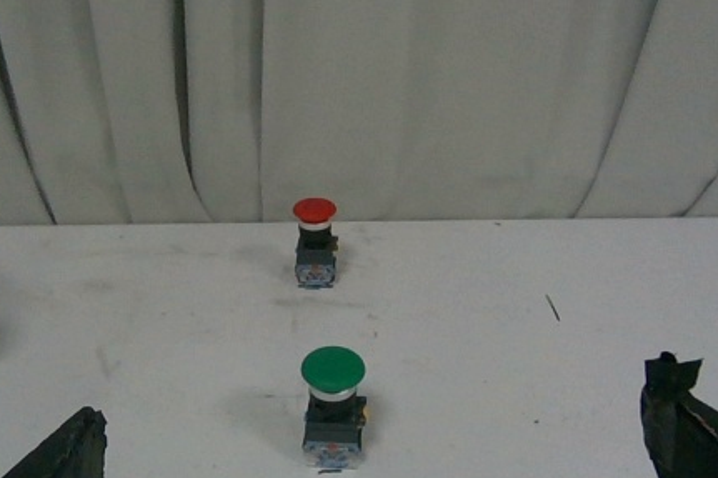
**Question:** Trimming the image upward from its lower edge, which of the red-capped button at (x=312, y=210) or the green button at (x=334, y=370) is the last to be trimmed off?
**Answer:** The red-capped button.

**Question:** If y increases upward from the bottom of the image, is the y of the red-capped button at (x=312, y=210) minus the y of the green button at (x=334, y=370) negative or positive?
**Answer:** Positive.

